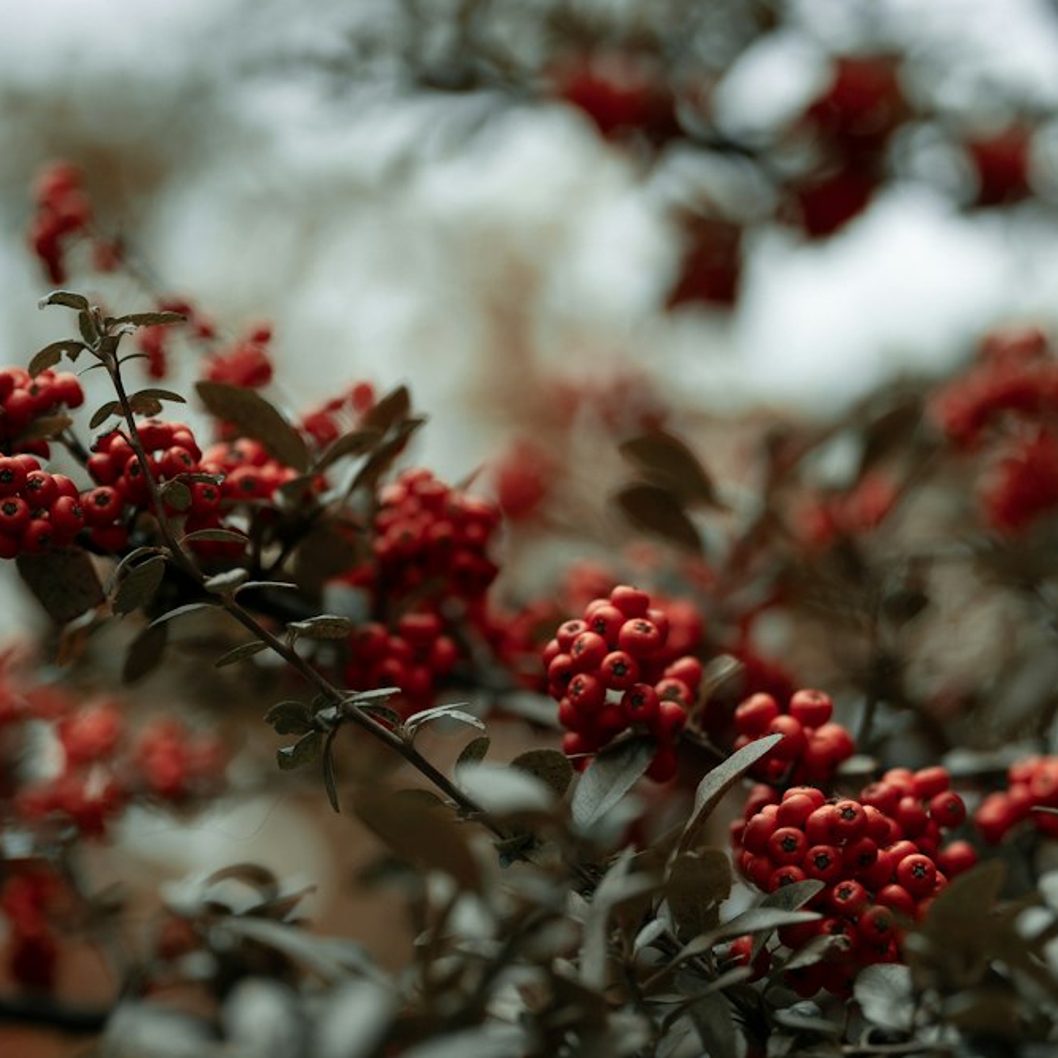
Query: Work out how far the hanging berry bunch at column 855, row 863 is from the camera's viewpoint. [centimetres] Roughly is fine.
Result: It's 37 centimeters away.
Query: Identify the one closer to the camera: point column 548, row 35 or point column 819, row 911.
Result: I'd say point column 819, row 911.
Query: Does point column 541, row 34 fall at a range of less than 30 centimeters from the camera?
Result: no
